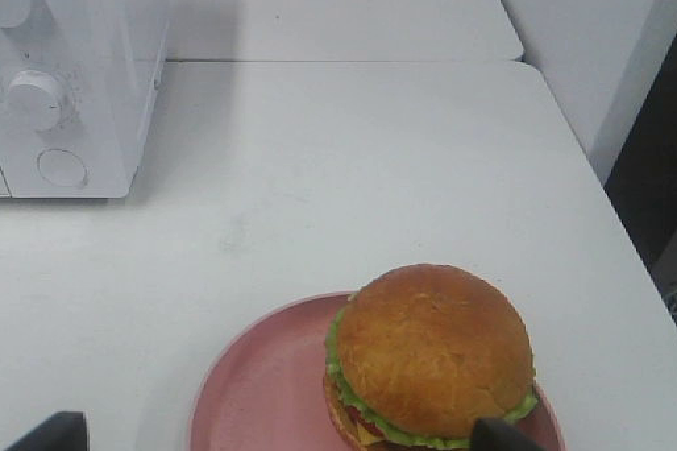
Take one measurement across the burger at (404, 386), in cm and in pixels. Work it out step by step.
Real size ≈ 12.0 cm
Edges: (344, 441), (504, 297)
Apparent size = √((504 - 344)² + (441 - 297)²) = 215 px
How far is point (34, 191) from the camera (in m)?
0.52
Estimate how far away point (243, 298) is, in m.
0.47
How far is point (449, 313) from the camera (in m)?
0.33
